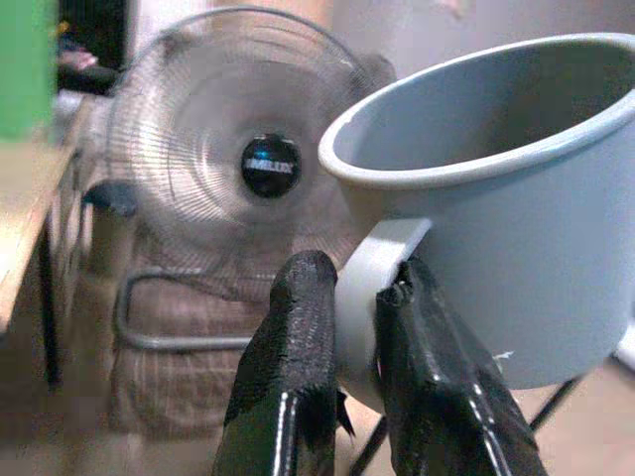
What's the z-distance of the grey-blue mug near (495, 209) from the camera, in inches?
3 in

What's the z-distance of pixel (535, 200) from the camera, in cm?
8 cm

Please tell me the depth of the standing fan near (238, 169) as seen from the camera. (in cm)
55 cm

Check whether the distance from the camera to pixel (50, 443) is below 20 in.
No

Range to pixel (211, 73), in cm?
52 cm

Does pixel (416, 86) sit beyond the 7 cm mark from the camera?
Yes

